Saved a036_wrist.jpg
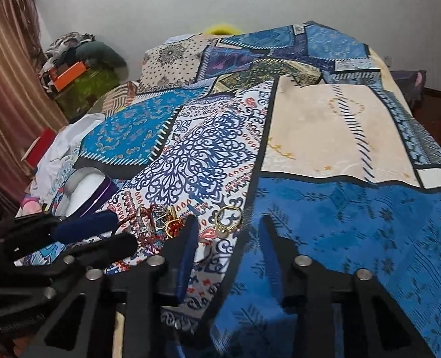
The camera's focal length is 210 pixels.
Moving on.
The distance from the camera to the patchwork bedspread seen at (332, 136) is 7.6 in.
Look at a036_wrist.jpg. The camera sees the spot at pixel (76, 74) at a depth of 44.3 in.
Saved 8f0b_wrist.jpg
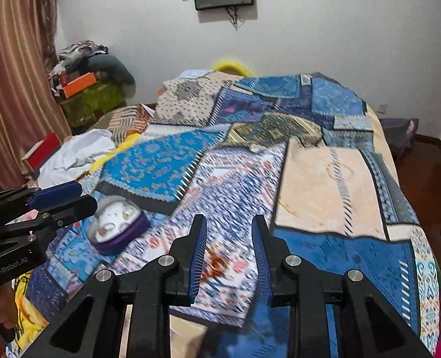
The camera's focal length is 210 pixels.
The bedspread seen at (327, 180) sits 12.1 in from the camera.
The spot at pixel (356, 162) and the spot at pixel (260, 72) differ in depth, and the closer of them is the spot at pixel (356, 162).
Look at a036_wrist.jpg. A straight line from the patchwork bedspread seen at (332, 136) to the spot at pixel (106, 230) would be 9.1 in long.
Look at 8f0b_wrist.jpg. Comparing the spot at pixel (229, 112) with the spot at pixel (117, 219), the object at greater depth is the spot at pixel (229, 112).
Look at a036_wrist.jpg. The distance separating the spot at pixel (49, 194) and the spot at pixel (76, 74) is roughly 51.0 in.
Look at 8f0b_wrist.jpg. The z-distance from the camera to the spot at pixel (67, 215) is 5.2 in.
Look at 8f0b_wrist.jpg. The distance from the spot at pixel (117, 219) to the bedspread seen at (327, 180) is 13.5 in.
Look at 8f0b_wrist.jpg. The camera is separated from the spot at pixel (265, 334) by 5.1 in.
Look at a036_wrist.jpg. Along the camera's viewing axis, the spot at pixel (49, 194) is 14.7 in out.
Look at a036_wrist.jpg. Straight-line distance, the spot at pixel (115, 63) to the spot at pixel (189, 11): 30.2 in.
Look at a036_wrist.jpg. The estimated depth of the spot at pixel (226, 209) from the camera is 6.1 in.
